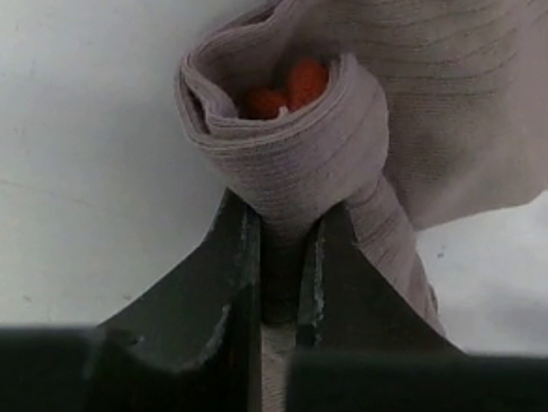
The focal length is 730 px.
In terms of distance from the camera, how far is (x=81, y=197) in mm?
163

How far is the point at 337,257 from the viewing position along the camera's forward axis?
0.105m

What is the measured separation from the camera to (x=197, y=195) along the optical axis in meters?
0.170

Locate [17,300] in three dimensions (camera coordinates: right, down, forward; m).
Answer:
(-0.058, 0.021, 0.174)

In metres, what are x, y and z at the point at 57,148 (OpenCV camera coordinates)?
(-0.045, -0.012, 0.154)

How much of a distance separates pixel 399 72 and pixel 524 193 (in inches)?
2.25

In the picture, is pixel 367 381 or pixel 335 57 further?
pixel 335 57

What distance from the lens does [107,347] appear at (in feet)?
0.130

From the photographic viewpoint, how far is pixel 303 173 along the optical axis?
13.2 cm

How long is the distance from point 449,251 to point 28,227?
4.33 inches

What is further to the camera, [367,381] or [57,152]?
[57,152]

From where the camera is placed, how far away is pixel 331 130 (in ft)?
0.442

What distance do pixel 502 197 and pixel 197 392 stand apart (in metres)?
0.154

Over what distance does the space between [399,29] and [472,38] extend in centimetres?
1.6

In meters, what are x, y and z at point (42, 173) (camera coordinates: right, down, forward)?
(-0.048, -0.007, 0.157)

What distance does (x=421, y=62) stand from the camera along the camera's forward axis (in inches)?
5.96

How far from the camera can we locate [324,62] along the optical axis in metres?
0.150

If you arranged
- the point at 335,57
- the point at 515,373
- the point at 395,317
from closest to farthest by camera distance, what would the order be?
the point at 515,373 → the point at 395,317 → the point at 335,57

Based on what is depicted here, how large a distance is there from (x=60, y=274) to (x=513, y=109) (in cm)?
11.0

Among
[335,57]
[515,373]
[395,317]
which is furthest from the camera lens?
[335,57]

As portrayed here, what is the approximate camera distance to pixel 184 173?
0.544ft

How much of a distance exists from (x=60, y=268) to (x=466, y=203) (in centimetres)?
9.9

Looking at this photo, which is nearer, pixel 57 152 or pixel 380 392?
pixel 380 392
